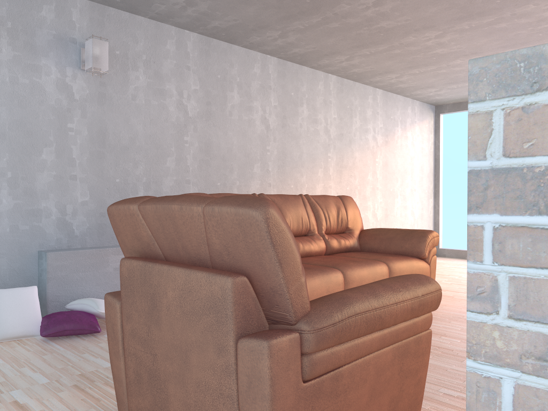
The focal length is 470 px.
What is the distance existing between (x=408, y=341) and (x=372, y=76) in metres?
4.81

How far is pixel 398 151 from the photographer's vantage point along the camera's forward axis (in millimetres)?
7002

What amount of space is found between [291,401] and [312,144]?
4574 mm

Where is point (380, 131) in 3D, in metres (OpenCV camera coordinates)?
(1.49, -1.04, 6.65)

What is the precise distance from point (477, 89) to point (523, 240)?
0.54ft

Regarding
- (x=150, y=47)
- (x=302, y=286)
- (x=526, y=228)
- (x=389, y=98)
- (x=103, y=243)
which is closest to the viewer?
(x=526, y=228)

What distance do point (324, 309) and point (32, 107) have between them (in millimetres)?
2993

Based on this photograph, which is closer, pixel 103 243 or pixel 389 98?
pixel 103 243

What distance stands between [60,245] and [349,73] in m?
3.89

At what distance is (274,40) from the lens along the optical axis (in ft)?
15.2

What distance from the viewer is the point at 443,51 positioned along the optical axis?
4.94m

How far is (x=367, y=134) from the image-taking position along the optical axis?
6423mm

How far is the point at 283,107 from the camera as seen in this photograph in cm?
527

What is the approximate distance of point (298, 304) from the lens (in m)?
1.28

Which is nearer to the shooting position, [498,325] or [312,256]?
[498,325]

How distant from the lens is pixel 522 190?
1.56ft

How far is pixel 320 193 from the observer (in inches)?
226

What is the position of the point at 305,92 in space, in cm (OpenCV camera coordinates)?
(37, -131, 553)

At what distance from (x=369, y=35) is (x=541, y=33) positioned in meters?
1.59

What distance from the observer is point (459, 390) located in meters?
2.27

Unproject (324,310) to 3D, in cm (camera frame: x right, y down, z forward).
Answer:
(14, 30, 133)

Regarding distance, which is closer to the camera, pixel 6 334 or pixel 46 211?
pixel 6 334

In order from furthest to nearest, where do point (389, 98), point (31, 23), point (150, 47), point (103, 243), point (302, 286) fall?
point (389, 98), point (150, 47), point (103, 243), point (31, 23), point (302, 286)
